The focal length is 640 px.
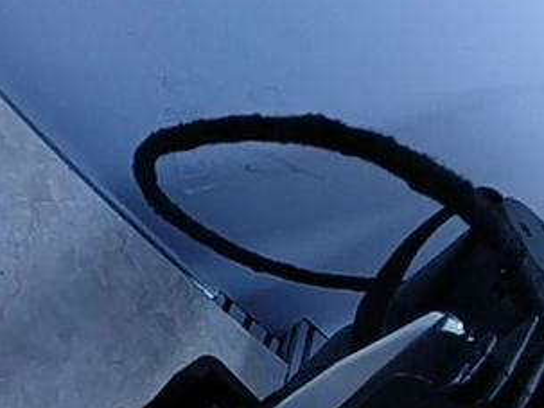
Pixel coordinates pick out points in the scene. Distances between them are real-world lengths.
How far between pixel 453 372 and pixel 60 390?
40.1cm

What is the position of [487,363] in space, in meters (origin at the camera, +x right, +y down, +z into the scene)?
(0.033, 0.026, 0.094)

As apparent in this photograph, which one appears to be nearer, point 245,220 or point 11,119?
point 11,119

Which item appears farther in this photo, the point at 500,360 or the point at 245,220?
the point at 245,220

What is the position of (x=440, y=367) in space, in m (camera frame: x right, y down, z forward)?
(0.026, 0.026, 0.096)

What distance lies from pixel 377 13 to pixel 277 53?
10.6 centimetres

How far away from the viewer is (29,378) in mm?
421

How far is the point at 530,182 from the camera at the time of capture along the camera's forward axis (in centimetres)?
61.3

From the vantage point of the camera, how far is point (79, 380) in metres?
0.452

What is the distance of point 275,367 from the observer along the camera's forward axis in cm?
63.5

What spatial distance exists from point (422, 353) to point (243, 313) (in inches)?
23.52

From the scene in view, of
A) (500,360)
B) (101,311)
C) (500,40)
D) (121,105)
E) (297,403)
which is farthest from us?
(121,105)

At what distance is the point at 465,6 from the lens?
1.821 feet

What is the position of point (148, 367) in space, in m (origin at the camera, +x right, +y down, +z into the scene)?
(-0.104, 0.136, 0.513)

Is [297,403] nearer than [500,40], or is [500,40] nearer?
[297,403]

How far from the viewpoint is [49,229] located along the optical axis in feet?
1.750

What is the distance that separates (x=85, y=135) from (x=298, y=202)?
248mm

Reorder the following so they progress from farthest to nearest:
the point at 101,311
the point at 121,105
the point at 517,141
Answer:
the point at 121,105 → the point at 517,141 → the point at 101,311

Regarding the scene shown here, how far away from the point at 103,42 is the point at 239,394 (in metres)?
0.552

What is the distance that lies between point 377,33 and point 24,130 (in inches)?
14.06

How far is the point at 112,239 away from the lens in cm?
58.8

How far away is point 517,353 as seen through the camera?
95mm

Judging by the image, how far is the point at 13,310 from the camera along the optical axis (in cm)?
44.9
